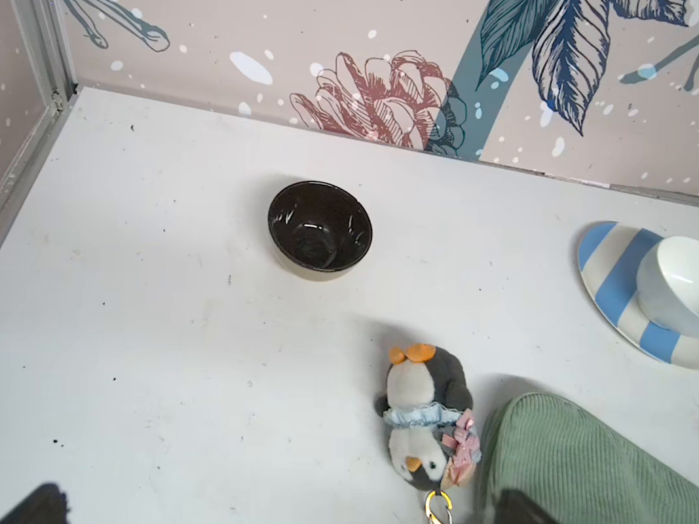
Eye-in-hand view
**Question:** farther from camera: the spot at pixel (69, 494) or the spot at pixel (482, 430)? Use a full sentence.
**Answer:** Between the spot at pixel (69, 494) and the spot at pixel (482, 430), the greater distance from the camera belongs to the spot at pixel (482, 430).

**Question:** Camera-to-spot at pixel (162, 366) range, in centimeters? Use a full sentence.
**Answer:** In camera coordinates, the spot at pixel (162, 366) has a depth of 40.2 cm.

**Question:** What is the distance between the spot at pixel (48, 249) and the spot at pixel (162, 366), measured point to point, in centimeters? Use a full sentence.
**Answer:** The vector from the spot at pixel (48, 249) to the spot at pixel (162, 366) has a length of 17.8 cm.

